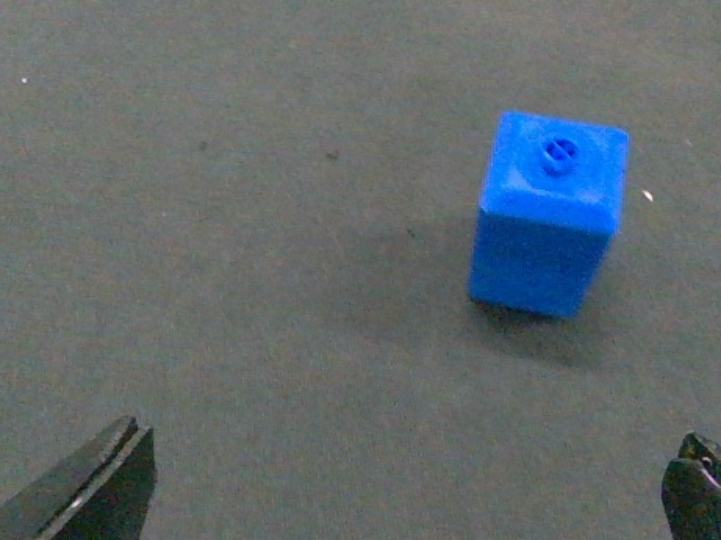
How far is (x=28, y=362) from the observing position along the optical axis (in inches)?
11.02

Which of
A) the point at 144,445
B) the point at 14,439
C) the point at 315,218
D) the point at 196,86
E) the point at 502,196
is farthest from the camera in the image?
the point at 196,86

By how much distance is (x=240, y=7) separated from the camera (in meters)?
0.394

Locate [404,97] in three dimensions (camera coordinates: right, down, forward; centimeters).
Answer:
(2.4, -9.3, 34.4)

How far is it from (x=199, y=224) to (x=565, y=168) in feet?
0.579

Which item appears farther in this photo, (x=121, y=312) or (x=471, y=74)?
(x=471, y=74)

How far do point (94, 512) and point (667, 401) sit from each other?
0.763ft

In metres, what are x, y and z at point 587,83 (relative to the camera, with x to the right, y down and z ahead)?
(0.122, -0.100, 0.340)

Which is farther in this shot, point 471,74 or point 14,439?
point 471,74

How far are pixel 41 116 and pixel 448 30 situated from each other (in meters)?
0.237

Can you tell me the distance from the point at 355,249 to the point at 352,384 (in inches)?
2.61

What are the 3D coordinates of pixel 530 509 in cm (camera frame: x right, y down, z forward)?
(6.4, 9.0, 23.5)

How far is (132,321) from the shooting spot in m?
0.287

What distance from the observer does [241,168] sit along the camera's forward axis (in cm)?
32.8

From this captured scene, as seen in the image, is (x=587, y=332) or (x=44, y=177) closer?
(x=587, y=332)

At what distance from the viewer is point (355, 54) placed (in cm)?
36.5

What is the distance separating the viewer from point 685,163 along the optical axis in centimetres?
30.8

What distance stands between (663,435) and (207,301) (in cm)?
20.0

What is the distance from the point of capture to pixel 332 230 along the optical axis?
304 mm

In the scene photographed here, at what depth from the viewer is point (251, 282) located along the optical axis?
293mm

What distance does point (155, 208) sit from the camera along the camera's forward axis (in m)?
0.318

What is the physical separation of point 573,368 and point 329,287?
11.1cm

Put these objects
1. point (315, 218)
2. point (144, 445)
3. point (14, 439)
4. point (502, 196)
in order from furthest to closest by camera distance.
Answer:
point (315, 218) → point (14, 439) → point (502, 196) → point (144, 445)
